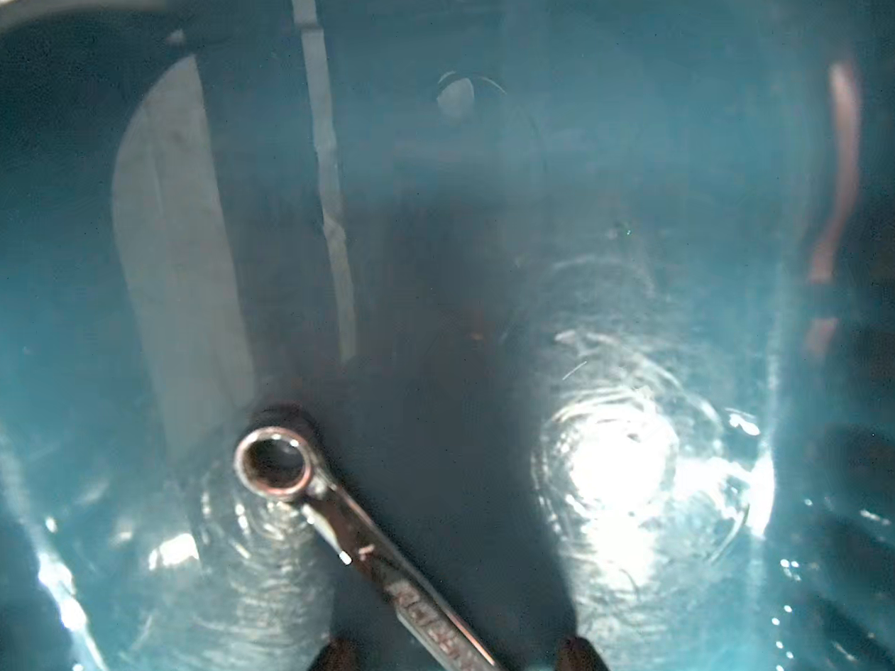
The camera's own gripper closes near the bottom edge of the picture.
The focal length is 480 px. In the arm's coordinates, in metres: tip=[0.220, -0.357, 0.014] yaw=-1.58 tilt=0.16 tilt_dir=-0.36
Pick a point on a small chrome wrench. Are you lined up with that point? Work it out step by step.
Small chrome wrench: pixel (407, 596)
Spot straight below the gripper: (457, 661)
Gap right in the picture ~ -0.009 m
Gap up in the picture ~ 0.016 m
Picture right, in the arm's axes = (cos(yaw), sin(yaw)) = (cos(-1.58), sin(-1.58)) = (-0.009, -1.000)
Picture up, in the arm's axes = (-sin(yaw), cos(yaw)) = (1.000, -0.009)
Move = gap right * picture right + gap up * picture up = -0.009 * (-0.009, -1.000) + 0.016 * (1.000, -0.009) = (0.016, 0.009) m
Goal = tip + move = (0.220, -0.357) + (0.016, 0.009) = (0.236, -0.348) m
Length of the move = sqrt(0.016**2 + 0.009**2) = 0.018 m
Lined up (within 0.02 m)? 0.018 < 0.02, so yes
